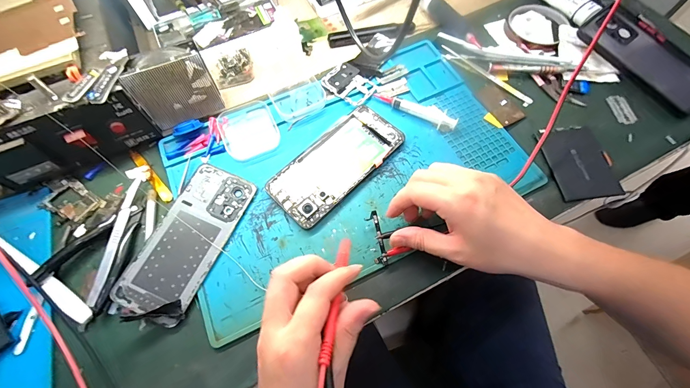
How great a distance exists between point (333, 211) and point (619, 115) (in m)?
0.36

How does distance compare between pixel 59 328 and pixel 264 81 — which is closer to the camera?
pixel 59 328

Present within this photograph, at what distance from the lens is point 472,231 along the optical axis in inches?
9.49

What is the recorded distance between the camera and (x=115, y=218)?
321 millimetres

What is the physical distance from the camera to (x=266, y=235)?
315mm

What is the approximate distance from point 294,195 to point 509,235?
0.676 ft

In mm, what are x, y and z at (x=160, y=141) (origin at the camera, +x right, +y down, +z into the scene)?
(-220, -63, 361)

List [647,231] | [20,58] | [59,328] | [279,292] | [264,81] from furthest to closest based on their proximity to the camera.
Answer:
[647,231], [264,81], [20,58], [59,328], [279,292]

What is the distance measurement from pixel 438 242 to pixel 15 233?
16.81 inches

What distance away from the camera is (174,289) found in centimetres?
28.9

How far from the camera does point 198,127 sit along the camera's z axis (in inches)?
14.08

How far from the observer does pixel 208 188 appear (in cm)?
33.1

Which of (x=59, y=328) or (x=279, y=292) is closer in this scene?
(x=279, y=292)

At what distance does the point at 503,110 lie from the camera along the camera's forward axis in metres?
0.37

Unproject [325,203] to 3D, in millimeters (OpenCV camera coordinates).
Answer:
(-21, 10, 320)

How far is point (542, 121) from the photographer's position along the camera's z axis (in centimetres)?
35.7

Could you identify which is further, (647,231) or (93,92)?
(647,231)

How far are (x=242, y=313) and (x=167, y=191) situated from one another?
16.3 centimetres

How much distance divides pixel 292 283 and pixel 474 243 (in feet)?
0.48

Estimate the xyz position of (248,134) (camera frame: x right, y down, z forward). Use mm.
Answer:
(-114, -71, 361)

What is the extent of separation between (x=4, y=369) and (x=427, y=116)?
47.5 cm

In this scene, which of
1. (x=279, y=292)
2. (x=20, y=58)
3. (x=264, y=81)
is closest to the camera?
(x=279, y=292)

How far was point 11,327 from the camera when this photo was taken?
0.28 metres
